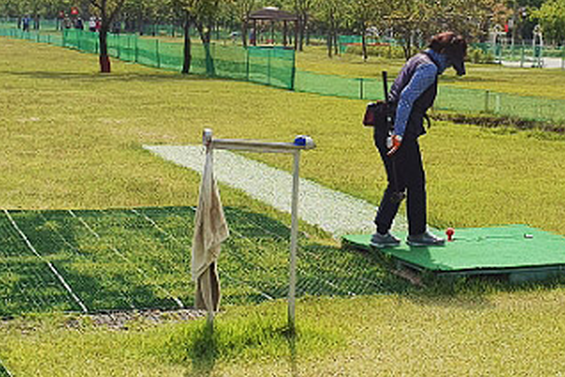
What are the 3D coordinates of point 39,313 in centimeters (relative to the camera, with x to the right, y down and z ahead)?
(-156, 81, 679)

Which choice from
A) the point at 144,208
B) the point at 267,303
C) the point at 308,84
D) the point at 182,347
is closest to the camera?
the point at 182,347

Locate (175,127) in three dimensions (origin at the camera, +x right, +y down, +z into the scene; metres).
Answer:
(-1.84, -1.05, 18.15)

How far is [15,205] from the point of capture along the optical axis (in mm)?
10369

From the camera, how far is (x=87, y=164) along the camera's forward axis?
13244 mm

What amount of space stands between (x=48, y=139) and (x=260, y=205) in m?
5.83

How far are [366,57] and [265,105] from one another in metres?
38.6

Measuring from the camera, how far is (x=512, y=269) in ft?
26.5

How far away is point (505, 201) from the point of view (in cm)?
1196

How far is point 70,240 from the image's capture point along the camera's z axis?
888 cm

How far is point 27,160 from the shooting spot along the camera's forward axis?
13.4 meters

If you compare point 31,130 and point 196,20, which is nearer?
point 31,130

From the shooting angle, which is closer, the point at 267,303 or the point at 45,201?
the point at 267,303

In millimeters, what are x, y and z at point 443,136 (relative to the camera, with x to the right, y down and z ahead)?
(2763, -907, 18617)

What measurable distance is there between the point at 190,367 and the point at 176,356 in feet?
0.55

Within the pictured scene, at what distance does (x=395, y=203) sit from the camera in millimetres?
8687

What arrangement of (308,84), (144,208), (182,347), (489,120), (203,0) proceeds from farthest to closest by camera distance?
(203,0) > (308,84) > (489,120) > (144,208) > (182,347)

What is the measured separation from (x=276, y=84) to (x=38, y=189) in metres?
19.5

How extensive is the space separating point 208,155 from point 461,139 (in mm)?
12570

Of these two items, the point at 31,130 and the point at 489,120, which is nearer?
the point at 31,130

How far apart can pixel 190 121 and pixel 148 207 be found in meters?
8.86

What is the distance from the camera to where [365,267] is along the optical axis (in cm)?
849

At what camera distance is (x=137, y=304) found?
7.14m
